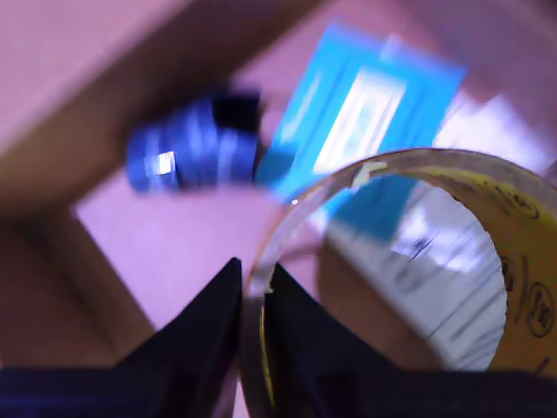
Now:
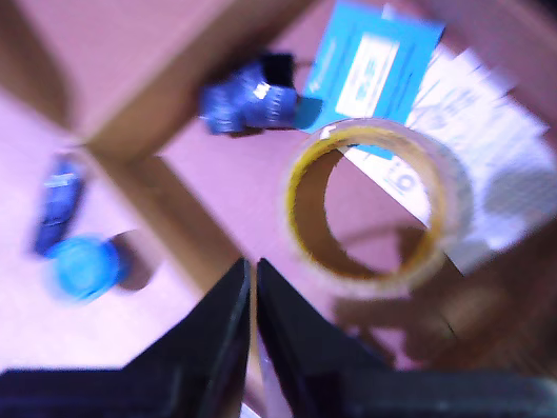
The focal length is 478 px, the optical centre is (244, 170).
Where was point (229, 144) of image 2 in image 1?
[165, 206]
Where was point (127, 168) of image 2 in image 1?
[23, 233]
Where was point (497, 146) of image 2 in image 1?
hidden
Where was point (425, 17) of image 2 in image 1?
[441, 54]
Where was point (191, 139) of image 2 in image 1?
[117, 196]
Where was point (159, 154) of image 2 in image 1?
[73, 213]
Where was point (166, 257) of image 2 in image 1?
hidden
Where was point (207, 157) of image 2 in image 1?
[137, 222]
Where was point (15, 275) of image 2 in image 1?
out of view
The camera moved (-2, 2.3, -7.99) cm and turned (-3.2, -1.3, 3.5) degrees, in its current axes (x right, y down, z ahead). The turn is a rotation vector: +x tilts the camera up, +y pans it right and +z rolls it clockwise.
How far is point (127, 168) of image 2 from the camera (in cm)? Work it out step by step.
Match in image 1: (23, 233)
Lens distortion: small
With the camera's turn undone = (23, 233) rotated by (3.2, 1.3, -3.5) degrees = (41, 218)
Parallax in x = 41 − 127 = -86 px
Pixels from centre = 41 − 244 = -203 px
Depth = (focal length × move right − pixels from centre × move ahead) ÷ parallax = (478 × (-2) − (-203) × (-7.99)) ÷ (-86) = (-956 − 1621.97) ÷ (-86) = -2577.97 ÷ (-86) = 30.0 cm
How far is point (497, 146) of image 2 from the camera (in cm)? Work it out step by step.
Match in image 1: hidden, so can't triangulate
Estimated depth ≈ 27.5 cm
